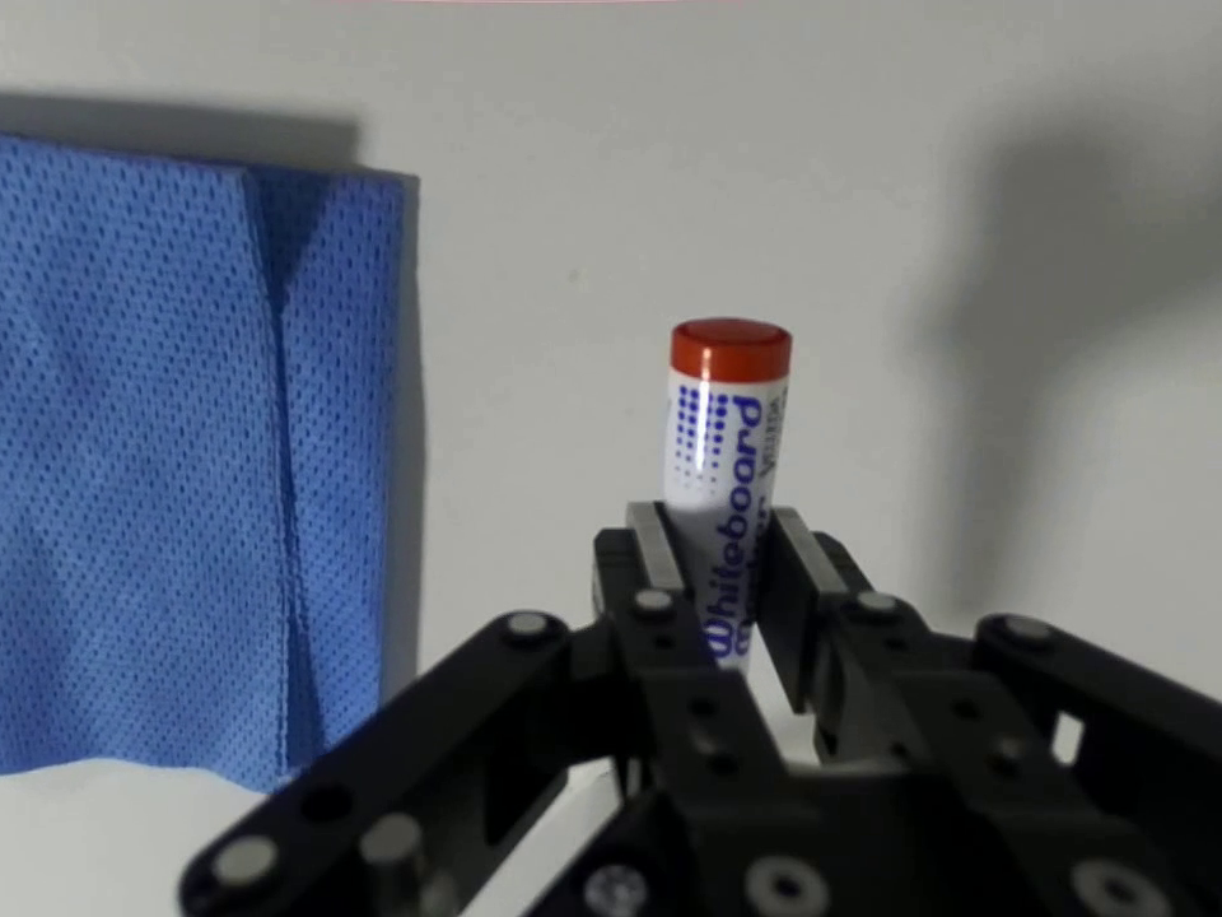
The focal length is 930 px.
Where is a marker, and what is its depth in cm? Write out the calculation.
Location: (733, 352)
Edges: (663, 487), (771, 498)
Span in the image = √((771 - 663)² + (498 - 487)²) = 109 px
Actual span ≈ 1.8 cm
Distance = focal length × actual span / span in the image = 930 × 1.8 / 109 = 15.4 cm
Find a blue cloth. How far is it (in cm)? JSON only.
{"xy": [116, 313], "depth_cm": 21.4}
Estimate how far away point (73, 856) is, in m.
0.323
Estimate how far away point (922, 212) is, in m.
0.204
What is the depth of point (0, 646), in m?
0.263
